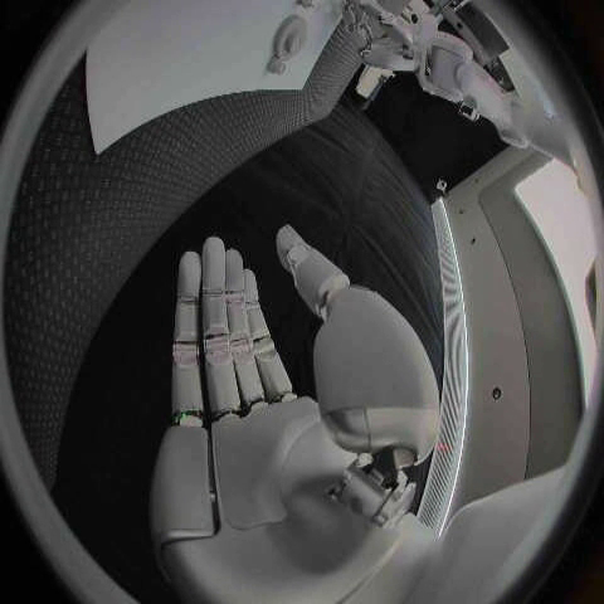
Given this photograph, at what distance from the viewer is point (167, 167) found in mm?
128
